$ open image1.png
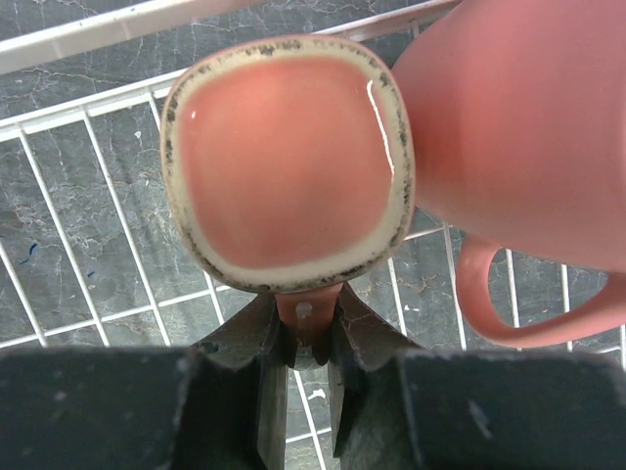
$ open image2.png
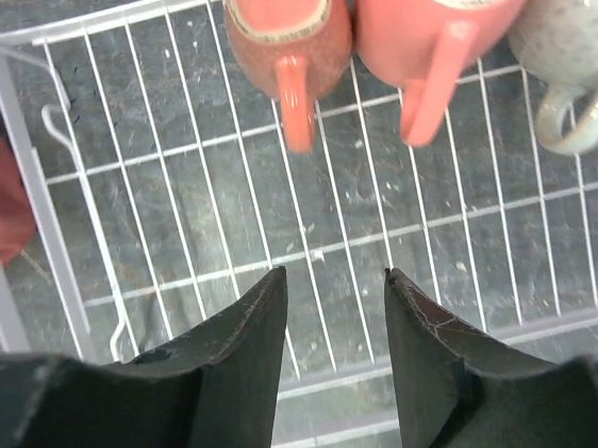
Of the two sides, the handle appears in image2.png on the right.
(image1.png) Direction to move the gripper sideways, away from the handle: left.
